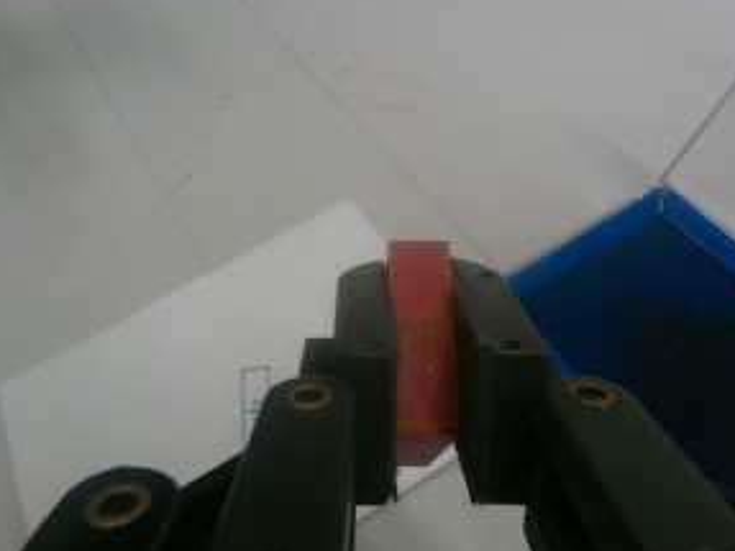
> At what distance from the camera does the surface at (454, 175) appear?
approximately 23.5 centimeters
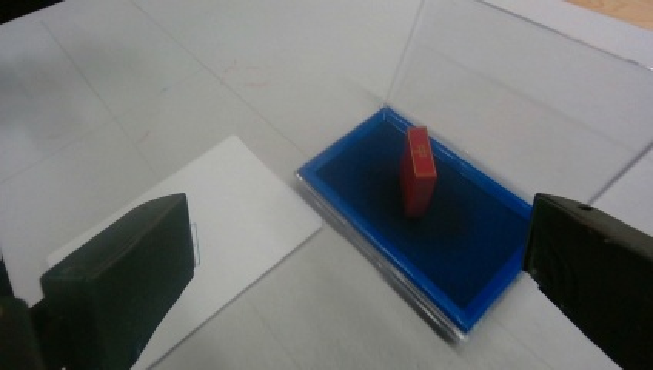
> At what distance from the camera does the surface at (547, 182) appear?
approximately 21.7 centimeters
